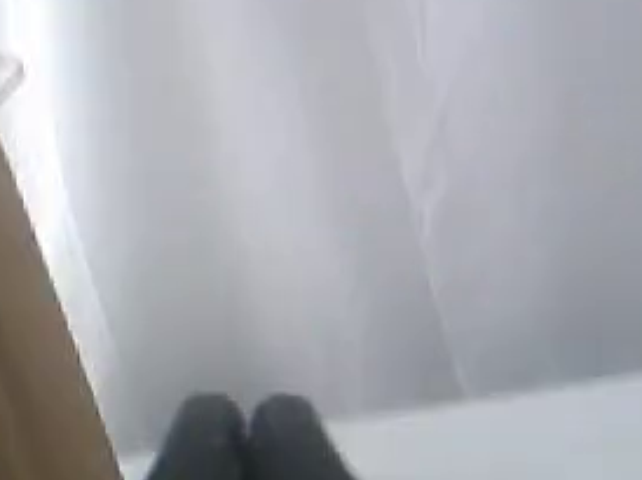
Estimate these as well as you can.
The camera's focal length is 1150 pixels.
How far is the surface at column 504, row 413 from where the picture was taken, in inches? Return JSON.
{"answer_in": 30.0}
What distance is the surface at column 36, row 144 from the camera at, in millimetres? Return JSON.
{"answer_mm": 849}
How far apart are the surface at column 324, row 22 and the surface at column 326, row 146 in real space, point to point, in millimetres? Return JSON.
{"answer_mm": 90}
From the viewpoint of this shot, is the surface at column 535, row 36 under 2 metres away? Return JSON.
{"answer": true}
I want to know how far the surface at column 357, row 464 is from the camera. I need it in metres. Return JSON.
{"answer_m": 0.731}
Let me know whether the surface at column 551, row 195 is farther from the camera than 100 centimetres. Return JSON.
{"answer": false}
